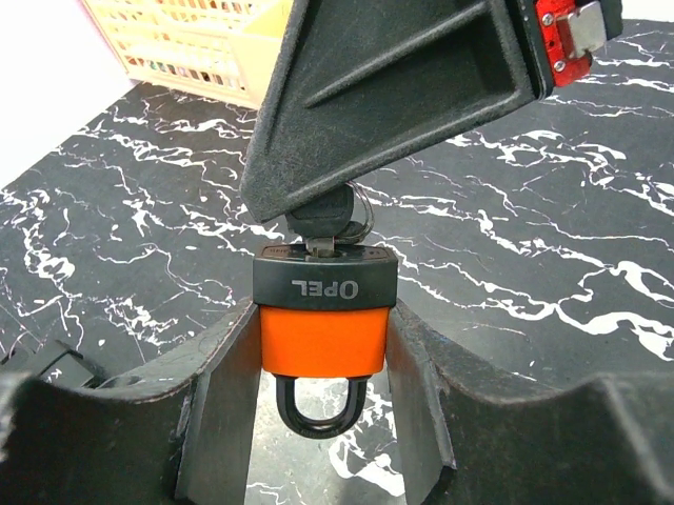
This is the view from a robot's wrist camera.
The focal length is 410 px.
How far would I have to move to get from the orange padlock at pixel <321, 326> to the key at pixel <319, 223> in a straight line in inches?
approx 1.3 inches
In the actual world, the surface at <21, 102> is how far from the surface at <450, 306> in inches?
About 20.8 inches apart.
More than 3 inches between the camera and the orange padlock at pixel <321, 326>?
Yes.
